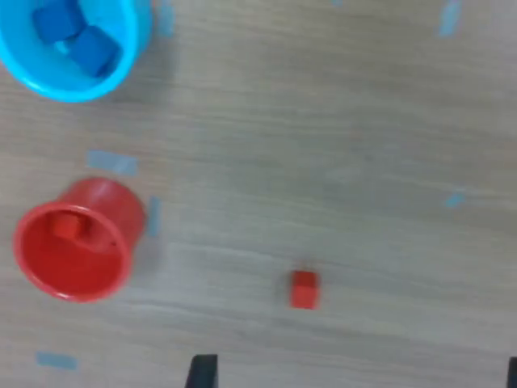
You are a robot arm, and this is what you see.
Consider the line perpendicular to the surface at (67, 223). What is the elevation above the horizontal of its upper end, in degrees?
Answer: 74
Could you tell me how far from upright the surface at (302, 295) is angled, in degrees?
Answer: 87
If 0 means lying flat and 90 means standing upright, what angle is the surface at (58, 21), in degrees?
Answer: 10
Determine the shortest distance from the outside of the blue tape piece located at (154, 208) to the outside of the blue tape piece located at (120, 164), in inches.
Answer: 1.0
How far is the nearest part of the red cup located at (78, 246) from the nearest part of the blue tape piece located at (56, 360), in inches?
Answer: 5.9
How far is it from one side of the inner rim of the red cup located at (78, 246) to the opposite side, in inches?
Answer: 3.4
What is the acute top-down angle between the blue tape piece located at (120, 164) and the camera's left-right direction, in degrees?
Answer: 13
